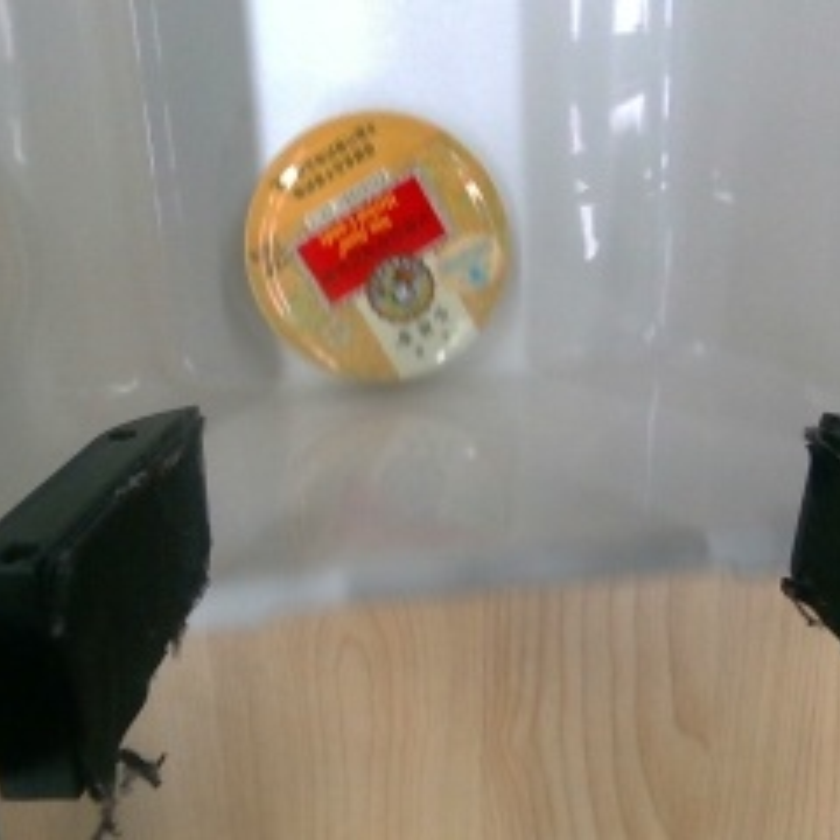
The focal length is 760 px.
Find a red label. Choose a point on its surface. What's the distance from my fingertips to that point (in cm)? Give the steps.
Where the fingertips would meet: pixel (485, 463), depth ≈ 11.2 cm
Red label: pixel (393, 225), depth ≈ 21.4 cm
Forward = object depth − fingertip depth = 21.4 − 11.2 = 10.2 cm
Right of the fingertips ≈ -1.8 cm
Down from the fingertips ≈ -6.1 cm
Distance = √(forward² + right² + down²) = √(10.2² + (-1.8)² + (-6.1)²) = 12.0 cm
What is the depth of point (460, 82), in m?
0.221
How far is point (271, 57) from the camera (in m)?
0.214
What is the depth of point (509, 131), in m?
0.226
